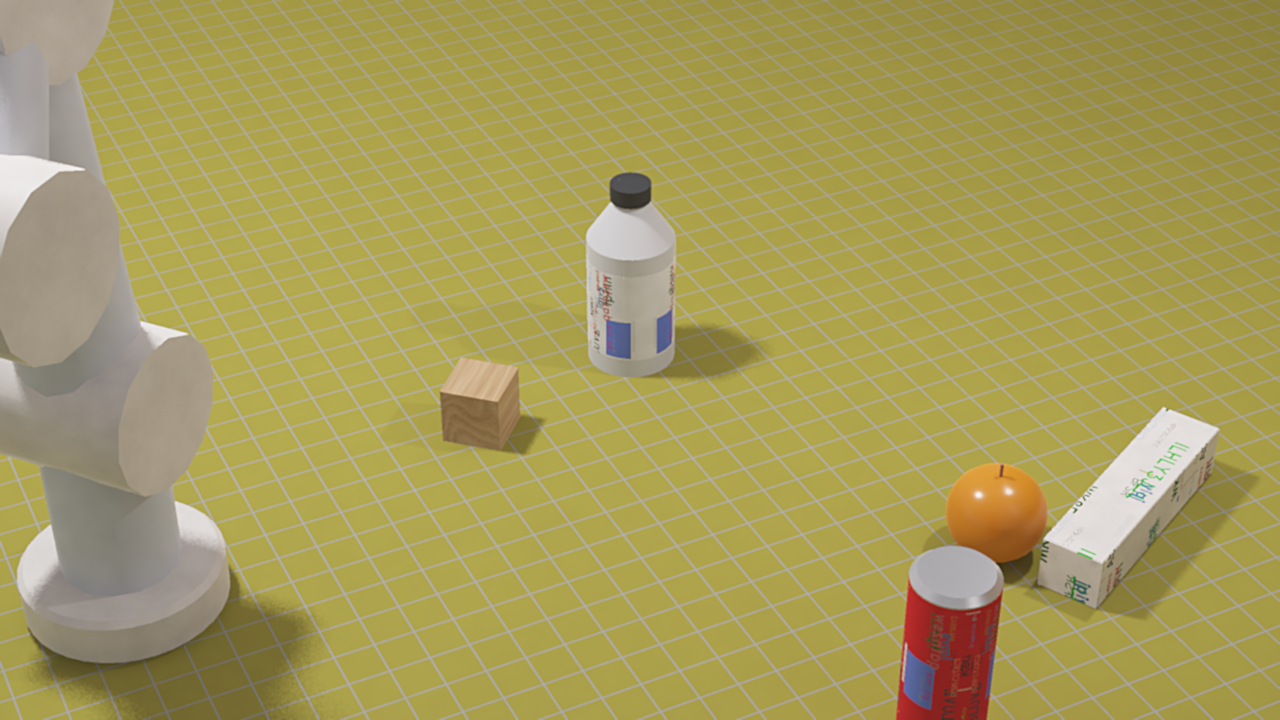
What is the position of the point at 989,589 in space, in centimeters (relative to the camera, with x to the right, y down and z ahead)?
(19.5, 12.8, 120.8)

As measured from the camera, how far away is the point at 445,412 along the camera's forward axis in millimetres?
1527

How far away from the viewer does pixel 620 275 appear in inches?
61.26

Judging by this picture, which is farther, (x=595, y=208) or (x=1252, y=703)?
(x=595, y=208)

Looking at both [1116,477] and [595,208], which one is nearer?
[1116,477]

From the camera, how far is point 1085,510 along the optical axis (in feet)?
4.643

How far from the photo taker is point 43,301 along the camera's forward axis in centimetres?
105.5

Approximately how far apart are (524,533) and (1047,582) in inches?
13.65

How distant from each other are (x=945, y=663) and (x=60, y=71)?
1.902 ft

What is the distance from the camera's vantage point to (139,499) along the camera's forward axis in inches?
52.12

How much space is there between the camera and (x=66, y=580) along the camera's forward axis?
53.75 inches

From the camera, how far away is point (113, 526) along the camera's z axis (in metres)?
1.324

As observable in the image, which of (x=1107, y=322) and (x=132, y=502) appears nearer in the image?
(x=132, y=502)

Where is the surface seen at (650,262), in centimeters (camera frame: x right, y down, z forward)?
(0.8, -7.0, 155.2)

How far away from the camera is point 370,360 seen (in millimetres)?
1625

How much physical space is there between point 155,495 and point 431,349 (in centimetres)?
34.5

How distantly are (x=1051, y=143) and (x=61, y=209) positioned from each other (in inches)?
41.84
